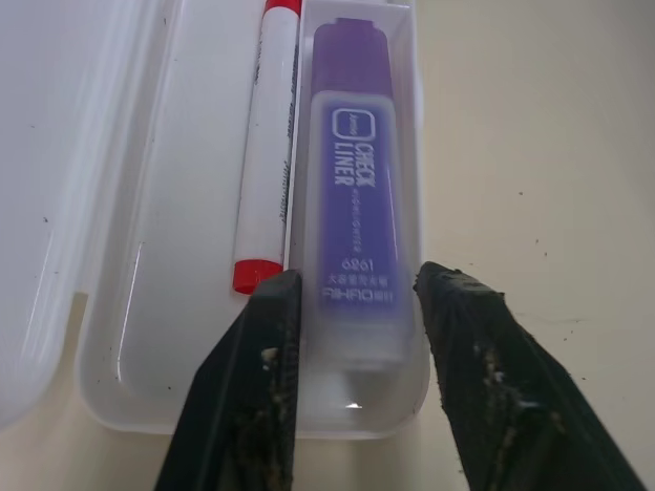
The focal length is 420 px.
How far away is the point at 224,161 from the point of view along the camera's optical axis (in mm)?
137

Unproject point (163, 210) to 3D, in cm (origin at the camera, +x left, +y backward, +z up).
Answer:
(5.1, -13.0, 1.1)

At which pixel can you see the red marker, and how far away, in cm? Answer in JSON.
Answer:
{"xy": [268, 151], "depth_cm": 12.7}

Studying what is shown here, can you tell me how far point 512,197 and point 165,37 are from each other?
0.14 metres

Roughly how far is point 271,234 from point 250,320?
4.2cm

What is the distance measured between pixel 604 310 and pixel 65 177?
178 millimetres

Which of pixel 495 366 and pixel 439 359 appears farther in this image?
pixel 439 359

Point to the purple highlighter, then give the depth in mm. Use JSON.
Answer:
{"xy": [355, 204], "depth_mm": 103}

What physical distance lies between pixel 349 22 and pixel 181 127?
67 mm

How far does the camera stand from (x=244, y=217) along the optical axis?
0.396 ft

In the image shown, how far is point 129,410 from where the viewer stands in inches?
4.22

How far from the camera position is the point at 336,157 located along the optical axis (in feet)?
0.36

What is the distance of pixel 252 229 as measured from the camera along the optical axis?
118 mm

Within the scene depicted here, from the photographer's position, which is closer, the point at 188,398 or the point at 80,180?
the point at 188,398

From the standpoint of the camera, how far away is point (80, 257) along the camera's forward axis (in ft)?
0.38

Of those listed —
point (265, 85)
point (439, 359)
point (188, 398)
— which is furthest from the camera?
point (265, 85)

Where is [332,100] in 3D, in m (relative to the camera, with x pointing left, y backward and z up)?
(-0.001, -0.127, 0.045)

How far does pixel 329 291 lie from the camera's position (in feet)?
0.31

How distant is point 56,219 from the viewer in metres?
0.12
